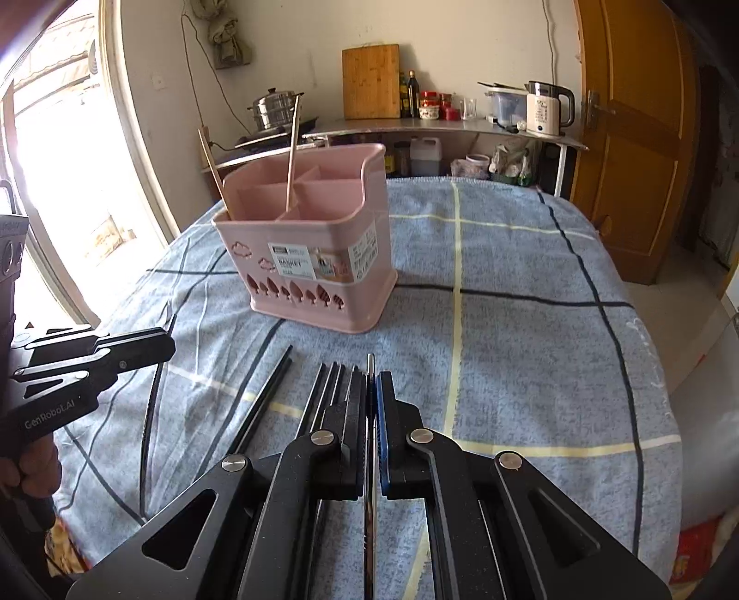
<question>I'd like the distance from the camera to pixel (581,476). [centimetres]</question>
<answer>12.5 centimetres</answer>
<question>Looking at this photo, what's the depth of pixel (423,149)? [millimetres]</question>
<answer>1240 millimetres</answer>
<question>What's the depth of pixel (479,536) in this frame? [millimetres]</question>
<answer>41 millimetres</answer>
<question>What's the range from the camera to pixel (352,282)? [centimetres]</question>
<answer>21.7 centimetres</answer>
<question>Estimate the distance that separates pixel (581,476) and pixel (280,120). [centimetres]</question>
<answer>153.5 centimetres</answer>
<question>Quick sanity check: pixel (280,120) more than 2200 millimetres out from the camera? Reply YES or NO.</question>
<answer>NO</answer>
